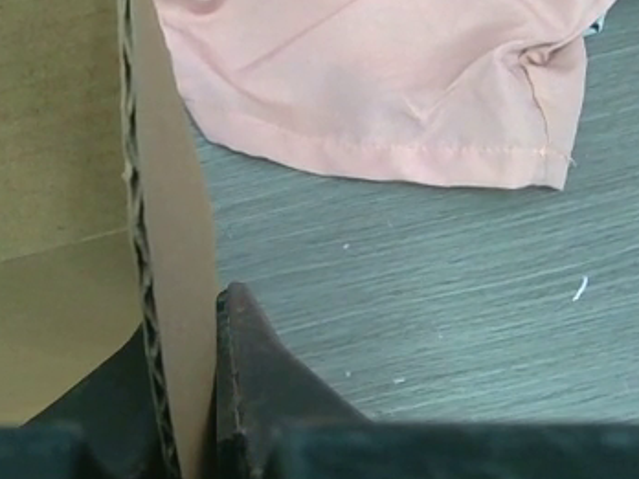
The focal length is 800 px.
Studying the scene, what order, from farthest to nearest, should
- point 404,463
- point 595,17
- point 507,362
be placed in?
point 595,17
point 507,362
point 404,463

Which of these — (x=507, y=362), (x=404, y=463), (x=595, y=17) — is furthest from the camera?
(x=595, y=17)

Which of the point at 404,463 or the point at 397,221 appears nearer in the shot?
the point at 404,463

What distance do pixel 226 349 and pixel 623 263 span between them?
0.966ft

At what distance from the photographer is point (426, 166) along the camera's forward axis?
0.368 meters

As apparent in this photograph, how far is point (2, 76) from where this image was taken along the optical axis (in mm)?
113

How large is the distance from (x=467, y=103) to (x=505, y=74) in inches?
0.80

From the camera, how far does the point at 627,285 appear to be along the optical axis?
0.360 meters

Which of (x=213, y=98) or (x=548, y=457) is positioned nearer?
(x=548, y=457)

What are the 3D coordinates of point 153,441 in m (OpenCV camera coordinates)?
(-0.016, 0.020, 0.077)

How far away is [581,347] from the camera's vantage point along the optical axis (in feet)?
1.154

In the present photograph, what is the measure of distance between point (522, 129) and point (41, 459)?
0.344 m

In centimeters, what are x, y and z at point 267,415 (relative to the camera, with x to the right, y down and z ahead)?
(-0.6, 1.9, 8.5)

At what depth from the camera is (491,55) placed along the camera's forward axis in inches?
13.98

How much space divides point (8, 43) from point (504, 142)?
0.279 metres

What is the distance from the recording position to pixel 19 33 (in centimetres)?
10.7

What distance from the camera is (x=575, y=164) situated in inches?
14.96

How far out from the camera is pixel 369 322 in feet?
1.169

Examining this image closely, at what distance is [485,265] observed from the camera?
0.364 metres

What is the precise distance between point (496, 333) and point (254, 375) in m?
0.271

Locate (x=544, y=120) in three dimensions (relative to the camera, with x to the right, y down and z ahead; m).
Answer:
(0.097, -0.053, 0.361)

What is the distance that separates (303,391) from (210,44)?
0.329 m

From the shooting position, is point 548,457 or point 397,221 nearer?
point 548,457
